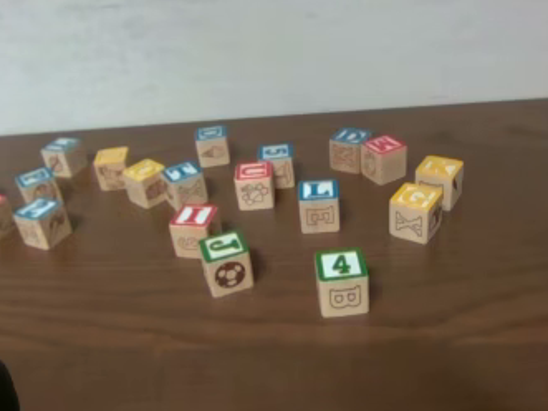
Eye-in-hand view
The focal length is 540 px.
Question: Which one's further back, pixel (143,216) or pixel (270,55)?
Answer: Pixel (270,55)

Question: Out of pixel (166,390) and pixel (459,212), which one is the farther away?
Answer: Pixel (459,212)

Question: Work out how far pixel (199,10) is from the camera's viewpoint. I need it in centimeters.
Answer: 56.8 centimetres

Question: Is pixel (489,347) more in the foreground than pixel (535,168)? (Y/N)
Answer: Y

